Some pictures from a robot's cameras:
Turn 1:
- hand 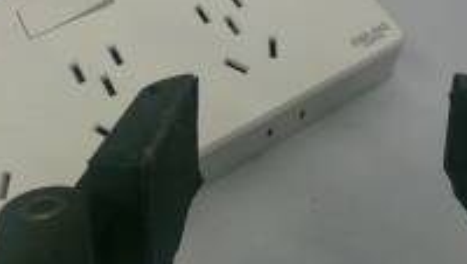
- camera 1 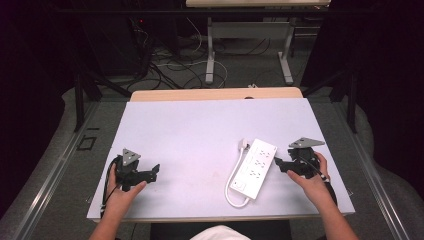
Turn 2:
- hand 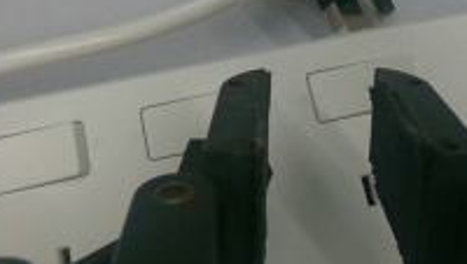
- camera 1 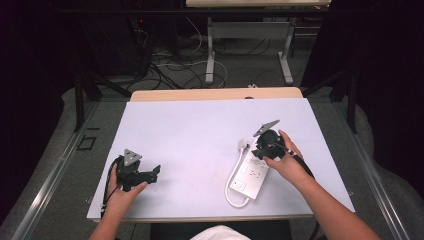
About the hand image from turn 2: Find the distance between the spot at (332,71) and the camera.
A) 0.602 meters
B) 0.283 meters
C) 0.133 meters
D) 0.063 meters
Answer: C) 0.133 meters
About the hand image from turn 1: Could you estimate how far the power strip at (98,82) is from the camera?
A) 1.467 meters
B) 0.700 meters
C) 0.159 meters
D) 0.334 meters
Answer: C) 0.159 meters
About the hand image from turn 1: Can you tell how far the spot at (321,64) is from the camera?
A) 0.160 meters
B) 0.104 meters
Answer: A) 0.160 meters
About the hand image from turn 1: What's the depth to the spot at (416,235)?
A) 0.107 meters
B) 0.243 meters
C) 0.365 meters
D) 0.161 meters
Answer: D) 0.161 meters
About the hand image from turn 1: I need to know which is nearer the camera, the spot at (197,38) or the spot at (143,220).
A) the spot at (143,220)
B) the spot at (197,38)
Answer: A) the spot at (143,220)
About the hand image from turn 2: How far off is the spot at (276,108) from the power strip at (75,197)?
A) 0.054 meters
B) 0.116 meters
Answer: A) 0.054 meters
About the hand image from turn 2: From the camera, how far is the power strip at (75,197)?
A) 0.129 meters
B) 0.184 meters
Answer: A) 0.129 meters
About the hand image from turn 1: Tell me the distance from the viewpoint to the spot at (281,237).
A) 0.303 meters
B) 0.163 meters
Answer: B) 0.163 meters
